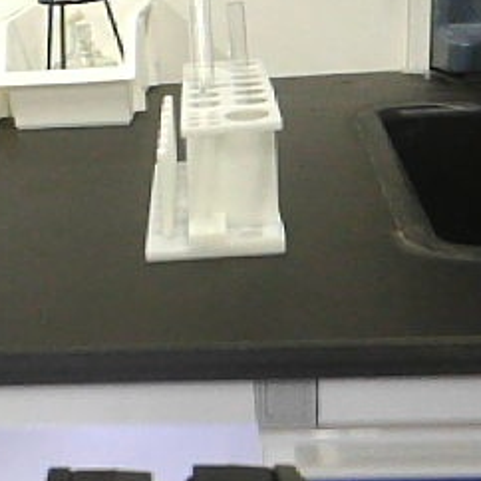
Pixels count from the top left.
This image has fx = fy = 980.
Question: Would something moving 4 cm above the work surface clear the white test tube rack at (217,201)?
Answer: no

